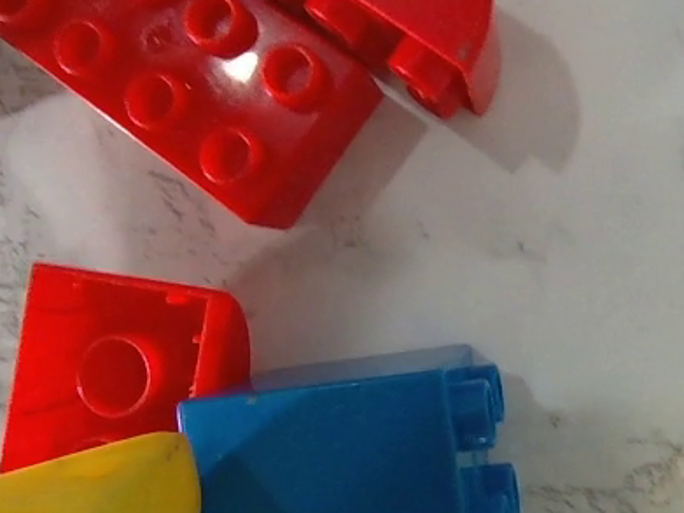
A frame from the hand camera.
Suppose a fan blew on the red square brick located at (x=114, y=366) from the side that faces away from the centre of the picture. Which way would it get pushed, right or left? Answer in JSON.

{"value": "right"}

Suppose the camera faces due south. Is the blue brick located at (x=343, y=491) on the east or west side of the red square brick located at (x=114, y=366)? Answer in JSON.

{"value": "west"}

